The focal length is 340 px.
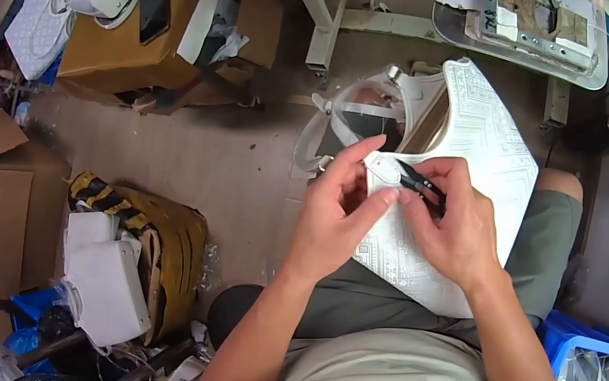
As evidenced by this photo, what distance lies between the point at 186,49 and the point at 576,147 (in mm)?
1095

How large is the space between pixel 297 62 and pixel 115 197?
0.749 meters

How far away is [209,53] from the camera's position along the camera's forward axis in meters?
0.841

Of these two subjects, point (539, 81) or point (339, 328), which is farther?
point (539, 81)

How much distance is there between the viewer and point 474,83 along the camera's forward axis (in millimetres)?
386

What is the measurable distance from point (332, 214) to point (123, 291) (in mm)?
826

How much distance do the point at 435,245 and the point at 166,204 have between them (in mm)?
997

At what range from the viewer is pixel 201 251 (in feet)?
3.868

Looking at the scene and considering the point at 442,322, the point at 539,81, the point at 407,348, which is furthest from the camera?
the point at 539,81

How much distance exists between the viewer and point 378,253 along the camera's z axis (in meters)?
0.349

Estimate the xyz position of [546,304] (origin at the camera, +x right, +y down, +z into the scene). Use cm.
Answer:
(38.1, 17.5, 41.0)

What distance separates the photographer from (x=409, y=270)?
0.356 m

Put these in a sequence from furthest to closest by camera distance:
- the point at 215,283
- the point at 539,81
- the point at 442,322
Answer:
the point at 215,283
the point at 539,81
the point at 442,322

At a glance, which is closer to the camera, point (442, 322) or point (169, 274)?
point (442, 322)

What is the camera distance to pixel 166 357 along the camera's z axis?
1064 mm

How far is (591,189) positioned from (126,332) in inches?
60.16

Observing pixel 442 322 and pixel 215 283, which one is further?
pixel 215 283

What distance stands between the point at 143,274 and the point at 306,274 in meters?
0.860

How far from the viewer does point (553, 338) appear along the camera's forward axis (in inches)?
15.30

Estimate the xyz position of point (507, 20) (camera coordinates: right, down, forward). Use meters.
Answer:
(0.154, -0.143, 0.209)

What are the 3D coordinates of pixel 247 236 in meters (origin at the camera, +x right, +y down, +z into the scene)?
(-0.206, 0.160, 1.189)

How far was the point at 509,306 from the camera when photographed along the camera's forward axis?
289mm

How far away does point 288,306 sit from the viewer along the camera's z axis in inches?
13.32
